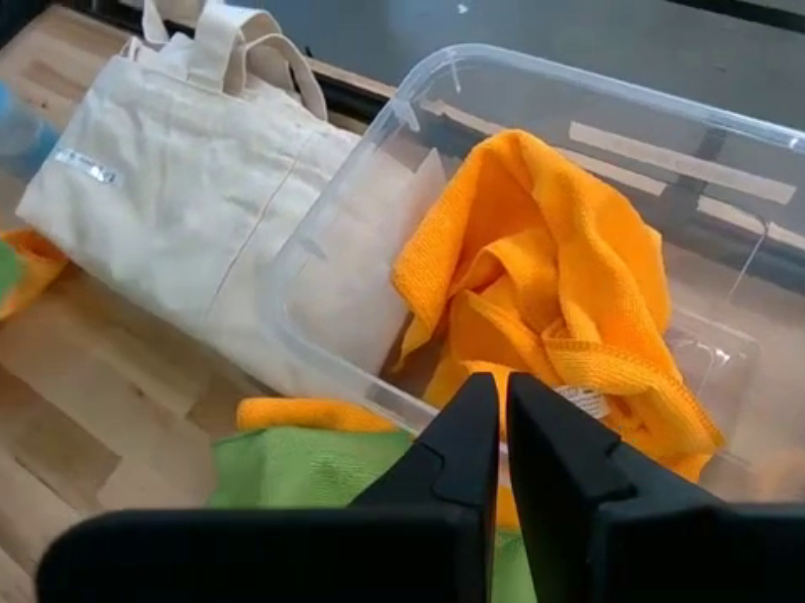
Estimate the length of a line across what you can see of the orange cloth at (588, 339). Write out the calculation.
Physical size ~ 18.8 cm
Endpoints: (419, 228), (709, 419)
Apparent size = sqrt((709 - 419)**2 + (419 - 228)**2) = 347 px
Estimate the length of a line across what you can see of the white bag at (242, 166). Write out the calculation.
Physical size ~ 23.0 cm
Endpoints: (152, 310), (307, 63)
Apparent size = sqrt((307 - 152)**2 + (310 - 63)**2) = 292 px
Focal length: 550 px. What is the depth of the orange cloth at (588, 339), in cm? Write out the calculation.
Depth = focal length * physical size / apparent size = 550 * 18.8 / 347 = 29.8 cm
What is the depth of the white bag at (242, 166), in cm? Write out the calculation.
Depth = focal length * physical size / apparent size = 550 * 23.0 / 292 = 43.3 cm
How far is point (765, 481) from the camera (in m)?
0.318
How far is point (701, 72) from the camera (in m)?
1.541
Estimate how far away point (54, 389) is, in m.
0.410
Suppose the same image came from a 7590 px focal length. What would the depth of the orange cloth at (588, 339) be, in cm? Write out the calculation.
Depth = focal length * physical size / apparent size = 7590 * 18.8 / 347 = 411.2 cm
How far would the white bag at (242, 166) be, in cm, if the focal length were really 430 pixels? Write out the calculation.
Depth = focal length * physical size / apparent size = 430 * 23.0 / 292 = 33.9 cm
